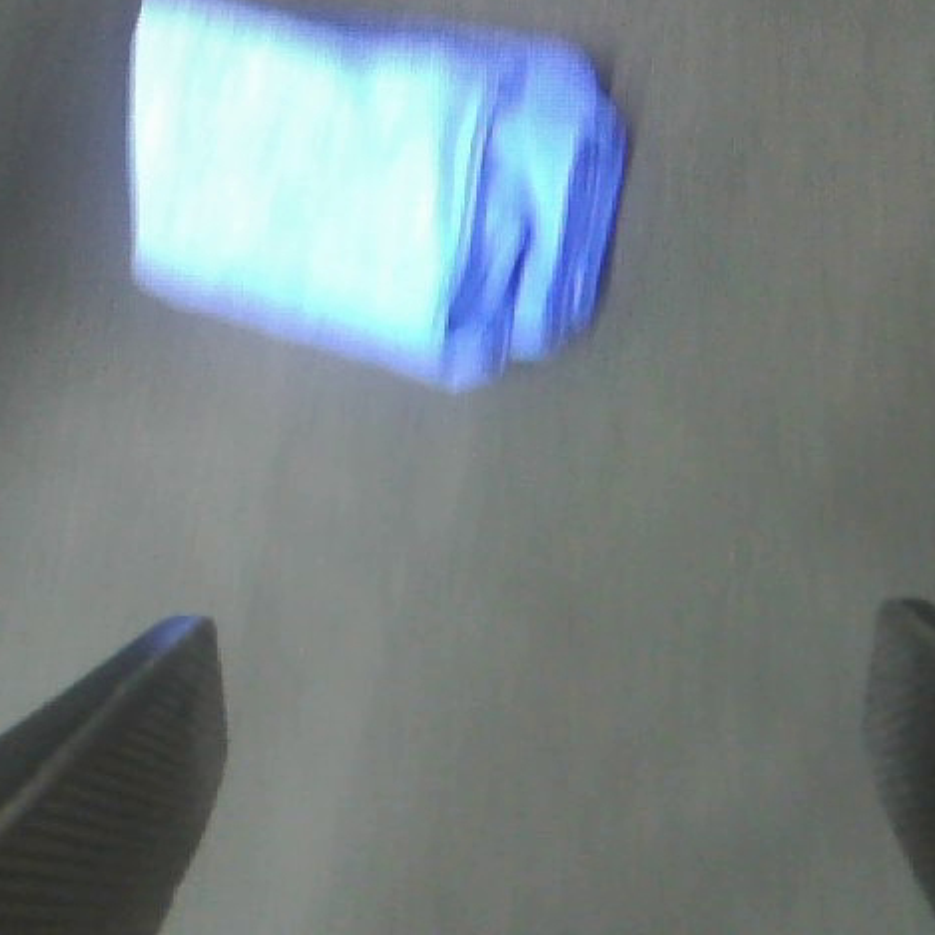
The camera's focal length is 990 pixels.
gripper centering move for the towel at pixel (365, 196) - 0.054 meters left; 0.022 meters up
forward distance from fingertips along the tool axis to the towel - 0.250 meters
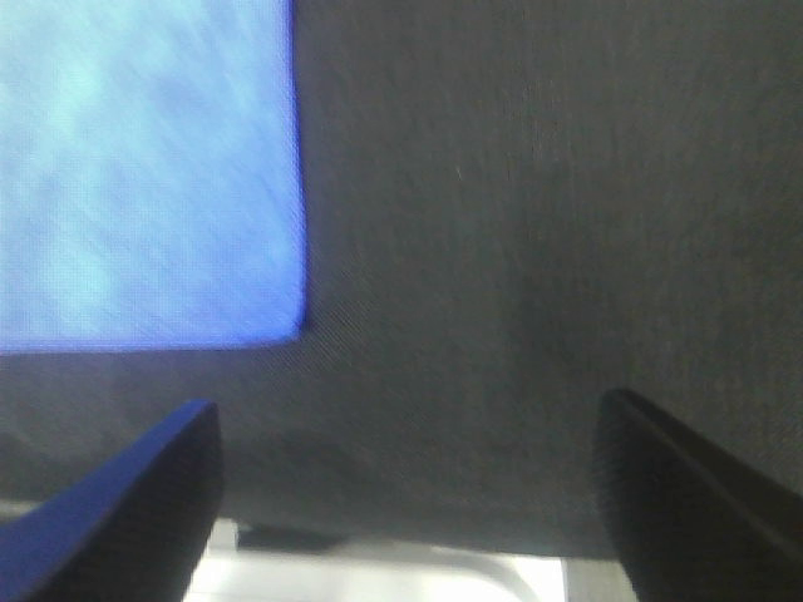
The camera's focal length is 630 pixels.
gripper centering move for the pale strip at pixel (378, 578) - 0.008 meters left; 0.155 meters down
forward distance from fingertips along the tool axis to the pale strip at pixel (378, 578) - 0.117 meters
